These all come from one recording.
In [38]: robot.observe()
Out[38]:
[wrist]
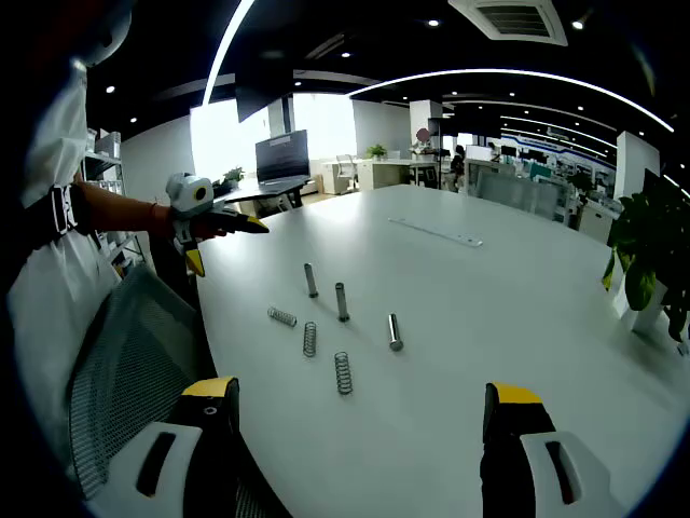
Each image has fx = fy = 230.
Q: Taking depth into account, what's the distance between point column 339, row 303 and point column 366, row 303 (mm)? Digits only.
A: 59
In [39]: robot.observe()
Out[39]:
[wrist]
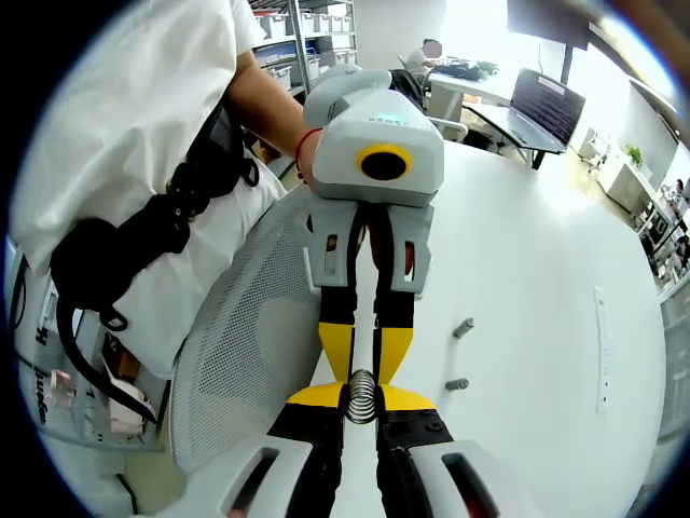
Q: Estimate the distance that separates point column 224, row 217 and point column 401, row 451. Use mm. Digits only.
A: 228
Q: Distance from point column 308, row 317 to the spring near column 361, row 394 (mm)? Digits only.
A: 259
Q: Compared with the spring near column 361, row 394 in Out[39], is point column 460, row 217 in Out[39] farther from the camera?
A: Yes
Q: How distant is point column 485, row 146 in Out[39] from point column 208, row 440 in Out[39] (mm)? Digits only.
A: 2574
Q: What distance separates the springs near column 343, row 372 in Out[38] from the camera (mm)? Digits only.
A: 242
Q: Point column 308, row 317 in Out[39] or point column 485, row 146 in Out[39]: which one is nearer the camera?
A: point column 308, row 317 in Out[39]
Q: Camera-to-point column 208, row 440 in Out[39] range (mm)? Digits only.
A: 168
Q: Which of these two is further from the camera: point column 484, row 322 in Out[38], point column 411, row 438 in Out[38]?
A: point column 484, row 322 in Out[38]
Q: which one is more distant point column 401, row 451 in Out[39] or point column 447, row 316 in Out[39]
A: point column 447, row 316 in Out[39]
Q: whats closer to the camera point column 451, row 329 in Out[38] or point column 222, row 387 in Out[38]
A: point column 222, row 387 in Out[38]
